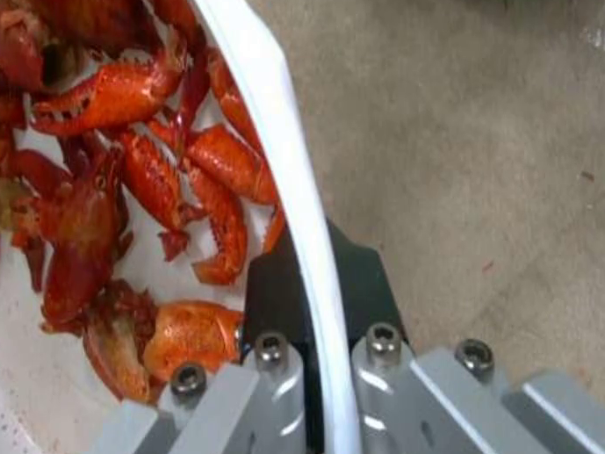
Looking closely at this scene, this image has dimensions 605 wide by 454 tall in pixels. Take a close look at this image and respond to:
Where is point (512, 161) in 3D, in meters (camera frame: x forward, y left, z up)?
(0.706, -0.331, 0.079)

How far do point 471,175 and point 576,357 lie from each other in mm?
253

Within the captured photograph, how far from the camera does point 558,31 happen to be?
0.681m

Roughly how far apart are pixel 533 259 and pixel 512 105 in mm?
184

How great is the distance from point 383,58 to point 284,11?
20.4 centimetres

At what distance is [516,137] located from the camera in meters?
0.704

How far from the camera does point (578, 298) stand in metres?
0.680

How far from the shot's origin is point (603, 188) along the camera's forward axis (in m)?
0.669

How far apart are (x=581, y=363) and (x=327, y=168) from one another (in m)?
0.452

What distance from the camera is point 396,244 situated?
29.70 inches

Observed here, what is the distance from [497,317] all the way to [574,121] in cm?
25.2

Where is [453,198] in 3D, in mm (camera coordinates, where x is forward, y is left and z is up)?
(731, -248, 36)

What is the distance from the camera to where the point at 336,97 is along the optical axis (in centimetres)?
78.9

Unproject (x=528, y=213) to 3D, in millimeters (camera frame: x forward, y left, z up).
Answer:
(699, -351, 16)

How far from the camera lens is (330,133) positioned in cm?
79.1

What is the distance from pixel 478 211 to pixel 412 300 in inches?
6.01

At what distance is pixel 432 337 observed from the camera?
2.418 ft

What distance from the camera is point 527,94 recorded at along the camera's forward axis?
0.697m
